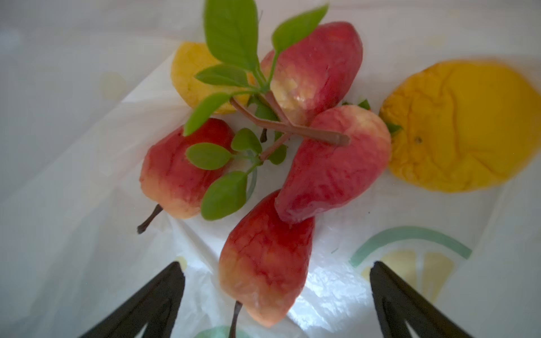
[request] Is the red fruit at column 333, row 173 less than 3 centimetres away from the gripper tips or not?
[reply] no
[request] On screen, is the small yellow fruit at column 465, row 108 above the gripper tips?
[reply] yes
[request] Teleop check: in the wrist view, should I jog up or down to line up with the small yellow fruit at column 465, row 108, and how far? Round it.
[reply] up 7 centimetres
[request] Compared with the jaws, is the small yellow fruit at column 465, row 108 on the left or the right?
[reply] right
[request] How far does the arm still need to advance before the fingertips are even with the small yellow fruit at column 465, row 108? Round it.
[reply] approx. 3 centimetres
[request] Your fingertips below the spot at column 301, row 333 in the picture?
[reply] no
